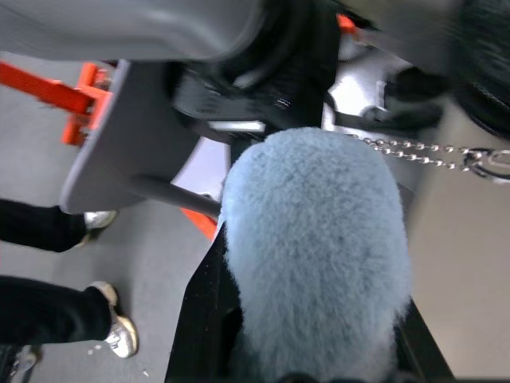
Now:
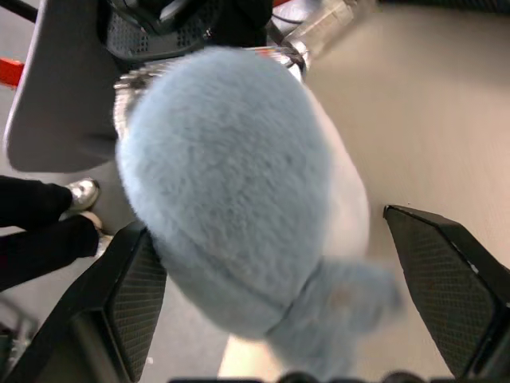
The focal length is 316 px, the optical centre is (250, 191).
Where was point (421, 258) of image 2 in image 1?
on the gripper
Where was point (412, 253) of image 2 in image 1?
on the gripper
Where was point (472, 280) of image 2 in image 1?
on the gripper
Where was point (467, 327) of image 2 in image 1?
on the gripper
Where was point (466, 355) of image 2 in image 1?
on the gripper
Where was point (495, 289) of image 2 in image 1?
on the gripper
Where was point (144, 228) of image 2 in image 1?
on the gripper
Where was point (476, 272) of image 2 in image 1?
on the gripper
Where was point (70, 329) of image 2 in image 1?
on the gripper
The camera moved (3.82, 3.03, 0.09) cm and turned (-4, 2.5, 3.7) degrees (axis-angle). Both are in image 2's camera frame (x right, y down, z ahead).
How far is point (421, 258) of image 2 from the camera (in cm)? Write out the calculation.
Match in image 1: it moves with the camera, so can't triangulate
Depth: about 8.2 cm
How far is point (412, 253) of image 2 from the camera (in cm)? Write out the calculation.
Match in image 1: it moves with the camera, so can't triangulate
Depth: about 8.6 cm
